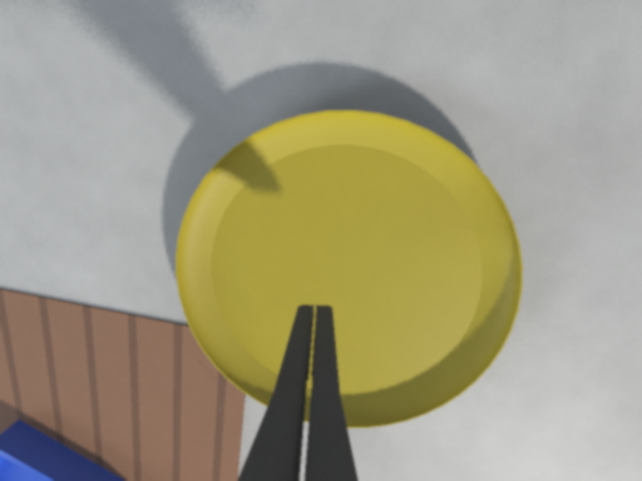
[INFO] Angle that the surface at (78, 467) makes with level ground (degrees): 90
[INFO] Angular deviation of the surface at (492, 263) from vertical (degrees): 66
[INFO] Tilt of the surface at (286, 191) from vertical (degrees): 90
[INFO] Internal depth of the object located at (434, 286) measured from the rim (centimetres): 1
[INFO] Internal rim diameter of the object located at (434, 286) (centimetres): 19
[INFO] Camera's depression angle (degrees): 71
